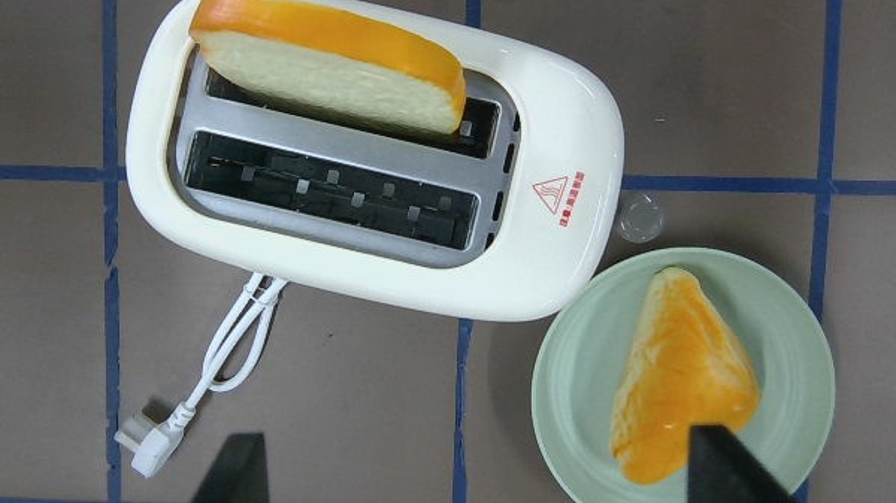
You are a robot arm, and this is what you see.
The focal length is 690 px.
The gripper's remaining advance to be level with the toaster seen at (480, 223) is 15.0 centimetres.
In the wrist camera view, aligning the jaws with the toaster seen at (480, 223) takes a move of 1.3 centimetres to the right and 3.1 centimetres up.
